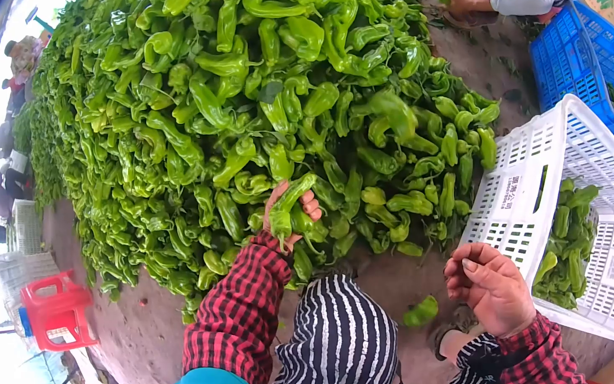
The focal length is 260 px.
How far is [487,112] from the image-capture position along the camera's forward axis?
54.0 cm

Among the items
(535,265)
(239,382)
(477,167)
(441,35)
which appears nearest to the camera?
(239,382)

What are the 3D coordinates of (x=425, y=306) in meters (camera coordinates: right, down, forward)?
(0.299, 0.296, 0.565)

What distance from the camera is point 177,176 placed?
579mm

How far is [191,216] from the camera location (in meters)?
0.683

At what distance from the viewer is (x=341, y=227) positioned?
63.8 cm

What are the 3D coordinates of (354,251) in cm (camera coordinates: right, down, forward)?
(11.9, 15.1, 63.2)

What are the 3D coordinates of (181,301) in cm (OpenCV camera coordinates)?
(-46.0, 37.4, 78.1)

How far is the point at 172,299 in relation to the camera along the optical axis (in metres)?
0.795

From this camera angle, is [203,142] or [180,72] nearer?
[180,72]

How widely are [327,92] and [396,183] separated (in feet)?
0.930

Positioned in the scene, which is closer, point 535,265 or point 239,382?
point 239,382

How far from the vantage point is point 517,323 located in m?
0.172

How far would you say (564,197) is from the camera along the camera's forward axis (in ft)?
1.430

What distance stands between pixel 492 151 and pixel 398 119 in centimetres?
27.8

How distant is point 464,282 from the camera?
259 millimetres

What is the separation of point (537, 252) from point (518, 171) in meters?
0.230

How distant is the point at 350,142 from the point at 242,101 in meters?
0.312

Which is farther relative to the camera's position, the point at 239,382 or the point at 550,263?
the point at 550,263

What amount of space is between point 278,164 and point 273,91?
162 millimetres

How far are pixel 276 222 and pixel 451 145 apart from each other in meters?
0.448

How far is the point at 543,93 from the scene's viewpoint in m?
0.517

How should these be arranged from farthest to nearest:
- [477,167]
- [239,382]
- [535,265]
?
[477,167] > [535,265] > [239,382]
